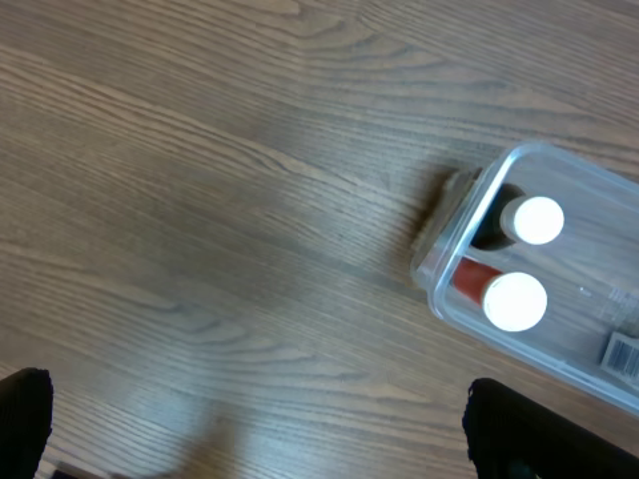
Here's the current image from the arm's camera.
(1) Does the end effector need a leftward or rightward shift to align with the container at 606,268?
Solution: Right.
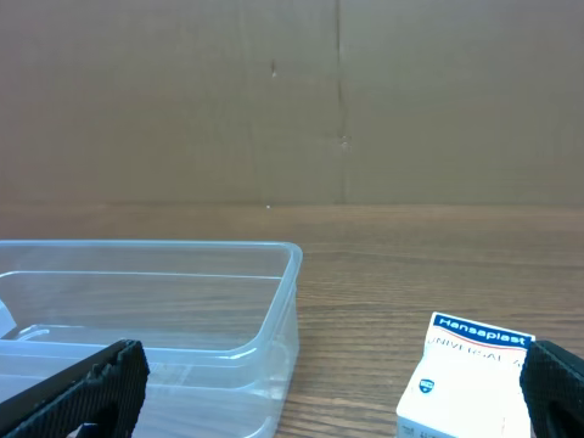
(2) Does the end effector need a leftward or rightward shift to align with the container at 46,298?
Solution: Left.
